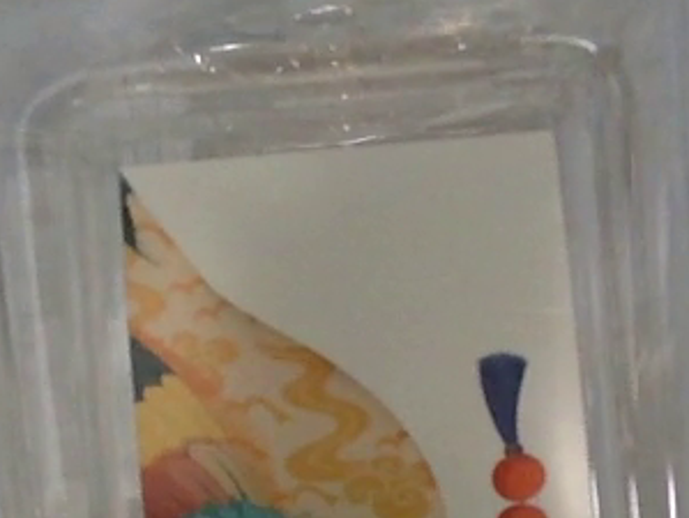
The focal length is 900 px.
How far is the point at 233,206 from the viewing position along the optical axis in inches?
2.64

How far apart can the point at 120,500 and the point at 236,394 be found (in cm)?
1.2

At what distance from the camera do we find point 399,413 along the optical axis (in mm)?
66

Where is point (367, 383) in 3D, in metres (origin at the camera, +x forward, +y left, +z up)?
(0.066, -0.002, -0.009)

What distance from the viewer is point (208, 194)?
67 mm

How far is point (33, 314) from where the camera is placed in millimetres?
126

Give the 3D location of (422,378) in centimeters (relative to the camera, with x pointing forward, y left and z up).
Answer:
(6.6, -0.6, -0.9)

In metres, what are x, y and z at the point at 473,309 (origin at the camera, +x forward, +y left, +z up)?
(0.066, -0.010, -0.004)

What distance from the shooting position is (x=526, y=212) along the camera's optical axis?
2.63 inches

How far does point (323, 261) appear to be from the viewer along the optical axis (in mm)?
67

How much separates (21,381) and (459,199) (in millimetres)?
83

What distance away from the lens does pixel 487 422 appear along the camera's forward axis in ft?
0.216

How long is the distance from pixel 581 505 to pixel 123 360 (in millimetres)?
36

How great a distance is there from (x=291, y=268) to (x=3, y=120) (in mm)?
78

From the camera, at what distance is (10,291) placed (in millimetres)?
128

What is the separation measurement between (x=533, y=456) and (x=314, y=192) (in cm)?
2.5

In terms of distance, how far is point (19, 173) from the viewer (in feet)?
0.417
